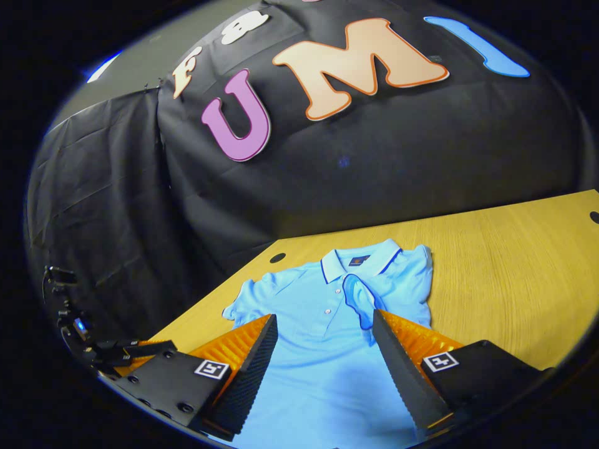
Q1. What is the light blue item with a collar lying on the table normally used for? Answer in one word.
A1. Wearing

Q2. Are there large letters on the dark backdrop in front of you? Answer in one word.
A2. Yes

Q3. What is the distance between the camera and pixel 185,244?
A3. 83.1 cm

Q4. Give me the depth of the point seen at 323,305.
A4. 31.2 cm

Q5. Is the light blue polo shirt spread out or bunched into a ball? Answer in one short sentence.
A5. The shirt is spread out on the table.

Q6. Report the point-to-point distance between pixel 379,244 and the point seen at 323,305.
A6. 19.8 cm

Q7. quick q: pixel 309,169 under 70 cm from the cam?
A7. Yep

